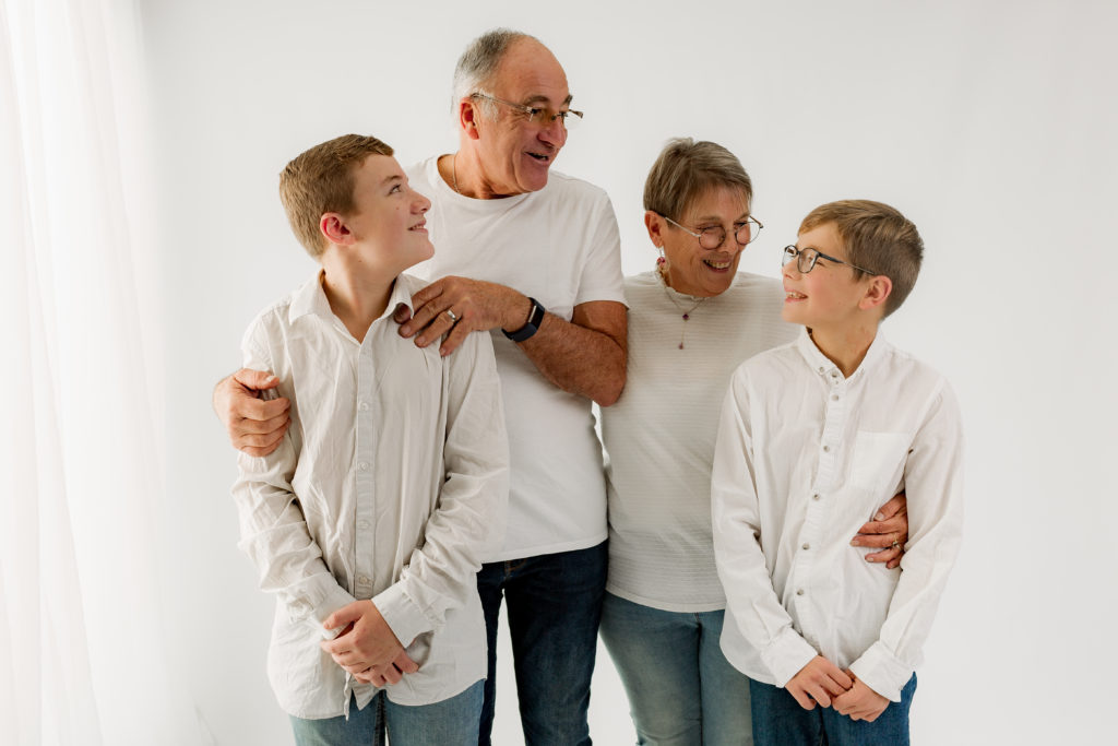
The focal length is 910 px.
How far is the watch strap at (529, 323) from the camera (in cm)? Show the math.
Opposite edges: (541, 304), (511, 340)
Real span ≈ 9.0 cm
Span in pixels = sqrt((541 - 511)^2 + (340 - 304)^2) = 47 px
Distance = focal length * real span / span in pixels = 910 * 9.0 / 47 = 174.3 cm
